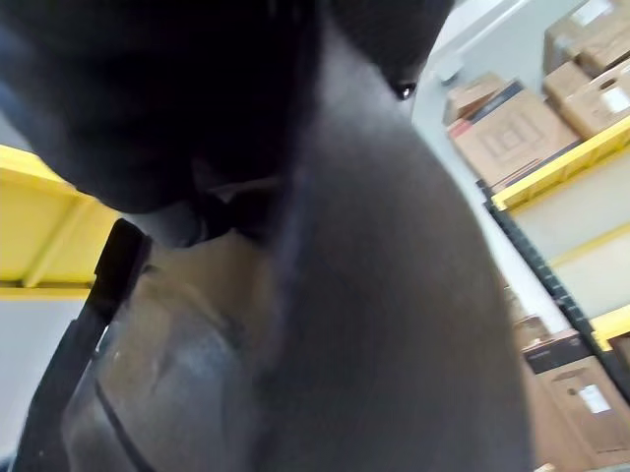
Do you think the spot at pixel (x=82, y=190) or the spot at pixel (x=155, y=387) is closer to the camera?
I'd say the spot at pixel (x=82, y=190).

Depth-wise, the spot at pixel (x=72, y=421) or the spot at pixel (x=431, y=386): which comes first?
The spot at pixel (x=431, y=386) sits closer.

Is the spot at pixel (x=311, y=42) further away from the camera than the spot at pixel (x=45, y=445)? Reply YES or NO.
NO

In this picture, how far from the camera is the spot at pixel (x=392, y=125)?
Its depth is about 7.8 centimetres.

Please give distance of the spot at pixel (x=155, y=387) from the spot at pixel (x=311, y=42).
Roughly 11.2 centimetres in a straight line.

